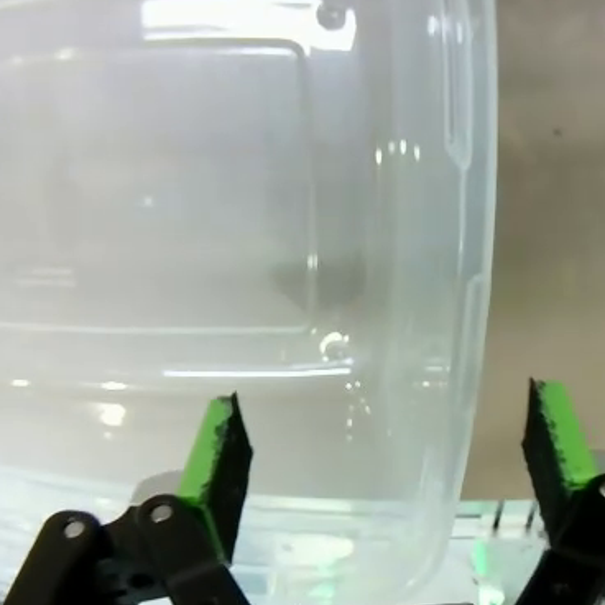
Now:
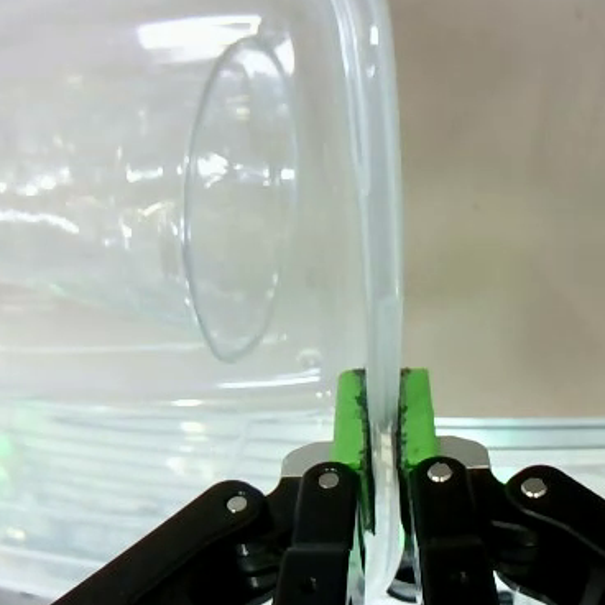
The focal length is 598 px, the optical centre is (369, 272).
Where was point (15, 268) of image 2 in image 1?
out of view
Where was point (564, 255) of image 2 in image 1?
[201, 253]
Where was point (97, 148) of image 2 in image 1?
out of view
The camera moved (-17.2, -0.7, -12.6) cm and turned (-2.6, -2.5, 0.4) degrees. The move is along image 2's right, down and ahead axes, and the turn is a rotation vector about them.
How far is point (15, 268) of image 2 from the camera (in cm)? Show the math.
In image 1: out of view, so can't triangulate
Depth by eye ~ 34.8 cm
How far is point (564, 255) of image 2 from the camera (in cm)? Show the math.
In image 1: (201, 253)
Lens distortion: too large to triangulate
Depth by eye ~ 34.9 cm
